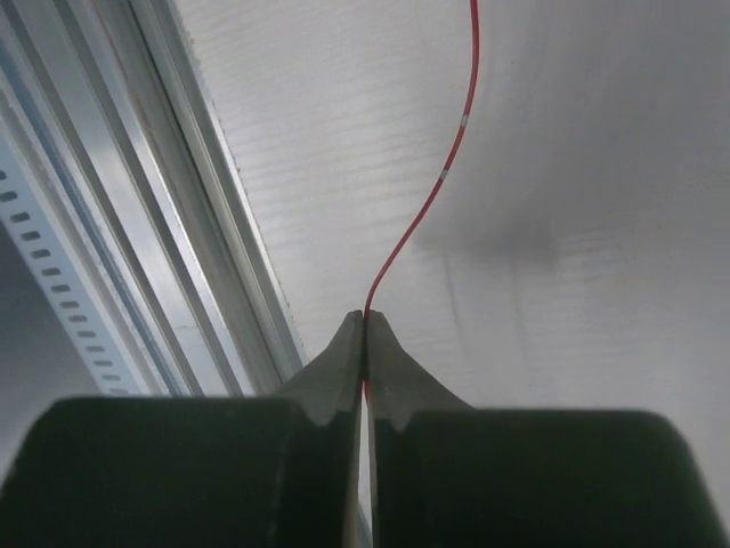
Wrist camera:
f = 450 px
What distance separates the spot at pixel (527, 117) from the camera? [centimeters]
About 14.2 cm.
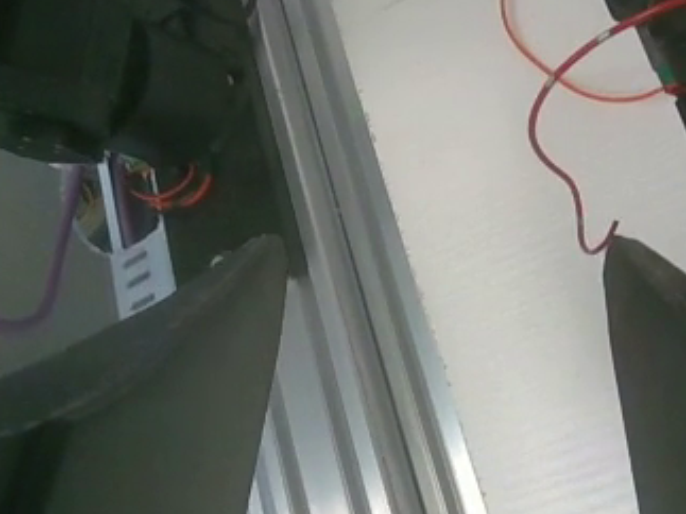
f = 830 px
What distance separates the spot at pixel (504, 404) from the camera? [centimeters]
About 31.8 cm.
